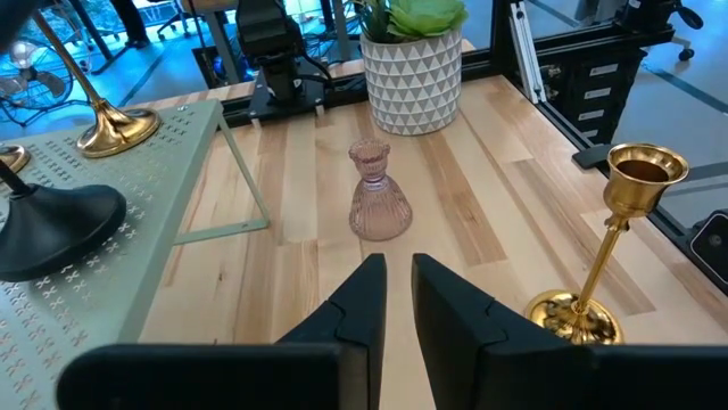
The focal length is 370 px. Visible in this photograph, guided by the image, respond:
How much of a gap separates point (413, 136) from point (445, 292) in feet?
1.51

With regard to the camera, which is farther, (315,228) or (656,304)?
(315,228)

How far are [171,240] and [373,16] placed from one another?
0.37 m

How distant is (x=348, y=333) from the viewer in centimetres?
6.1

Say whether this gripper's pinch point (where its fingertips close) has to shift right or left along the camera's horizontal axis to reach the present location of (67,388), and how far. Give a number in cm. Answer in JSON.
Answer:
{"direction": "left", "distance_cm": 4.0}

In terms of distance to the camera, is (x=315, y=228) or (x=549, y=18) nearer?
(x=315, y=228)

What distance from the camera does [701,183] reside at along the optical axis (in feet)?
4.77

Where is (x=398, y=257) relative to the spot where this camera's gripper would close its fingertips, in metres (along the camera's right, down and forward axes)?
(0.022, 0.029, 0.255)

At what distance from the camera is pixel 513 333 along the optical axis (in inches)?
2.43

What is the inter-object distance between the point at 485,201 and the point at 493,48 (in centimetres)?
32.5

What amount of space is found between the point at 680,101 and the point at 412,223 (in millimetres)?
2233

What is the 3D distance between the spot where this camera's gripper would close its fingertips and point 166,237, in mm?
163

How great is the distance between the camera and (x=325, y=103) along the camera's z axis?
0.62 m

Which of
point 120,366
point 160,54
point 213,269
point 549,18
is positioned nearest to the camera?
point 120,366

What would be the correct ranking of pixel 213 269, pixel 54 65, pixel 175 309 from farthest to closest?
pixel 54 65 > pixel 213 269 > pixel 175 309

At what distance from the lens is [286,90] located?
59.9cm

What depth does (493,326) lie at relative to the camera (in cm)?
6.4

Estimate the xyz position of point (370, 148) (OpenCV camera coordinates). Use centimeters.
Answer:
(0.4, -5.8, 35.0)

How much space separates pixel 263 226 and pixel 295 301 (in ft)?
0.40

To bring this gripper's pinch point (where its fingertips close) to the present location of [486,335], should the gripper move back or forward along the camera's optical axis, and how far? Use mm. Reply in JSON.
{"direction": "back", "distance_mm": 48}

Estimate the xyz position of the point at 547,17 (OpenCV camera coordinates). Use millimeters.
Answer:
(1338, -1414, 2695)

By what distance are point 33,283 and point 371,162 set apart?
249 mm

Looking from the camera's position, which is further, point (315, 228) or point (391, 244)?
point (315, 228)

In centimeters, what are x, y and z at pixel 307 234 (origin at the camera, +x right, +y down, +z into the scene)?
(-6.5, 2.7, 41.0)

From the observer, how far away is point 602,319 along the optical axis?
0.28 m

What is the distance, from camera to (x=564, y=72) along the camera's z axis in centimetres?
62.0

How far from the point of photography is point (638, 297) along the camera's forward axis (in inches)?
11.55
